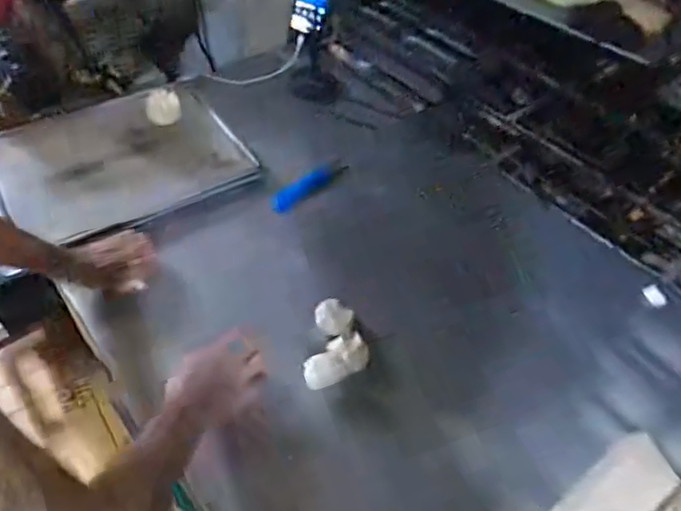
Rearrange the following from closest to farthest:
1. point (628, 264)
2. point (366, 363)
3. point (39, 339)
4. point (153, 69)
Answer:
point (366, 363)
point (628, 264)
point (153, 69)
point (39, 339)

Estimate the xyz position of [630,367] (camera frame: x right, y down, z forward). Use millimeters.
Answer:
(413, 159, 860)

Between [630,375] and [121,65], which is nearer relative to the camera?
[630,375]

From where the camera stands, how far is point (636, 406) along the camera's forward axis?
853 mm

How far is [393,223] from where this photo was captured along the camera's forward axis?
102.0 centimetres

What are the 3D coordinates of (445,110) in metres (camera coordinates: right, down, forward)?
(0.246, -0.345, 1.316)

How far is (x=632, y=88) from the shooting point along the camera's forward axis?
0.95m

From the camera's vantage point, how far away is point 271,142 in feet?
3.99

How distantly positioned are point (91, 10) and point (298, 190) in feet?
1.88

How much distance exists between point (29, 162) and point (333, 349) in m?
0.68

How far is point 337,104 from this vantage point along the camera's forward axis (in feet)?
3.88

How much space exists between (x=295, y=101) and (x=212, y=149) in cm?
24.2

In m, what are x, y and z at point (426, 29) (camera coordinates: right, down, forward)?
(0.192, -0.509, 1.237)

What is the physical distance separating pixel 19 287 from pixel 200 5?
0.91 meters

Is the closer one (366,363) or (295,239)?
(366,363)

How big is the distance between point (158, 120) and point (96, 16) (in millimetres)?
274

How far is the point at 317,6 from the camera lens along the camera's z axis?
106.8cm

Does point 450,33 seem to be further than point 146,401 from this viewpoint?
Yes

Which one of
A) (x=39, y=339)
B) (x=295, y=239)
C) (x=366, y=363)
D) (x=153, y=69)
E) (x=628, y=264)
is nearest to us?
(x=366, y=363)

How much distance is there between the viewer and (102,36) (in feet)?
3.56

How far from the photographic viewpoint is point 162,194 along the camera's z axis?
3.494 feet

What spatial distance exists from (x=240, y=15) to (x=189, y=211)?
60.4cm

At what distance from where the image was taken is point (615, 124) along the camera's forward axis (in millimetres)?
1054
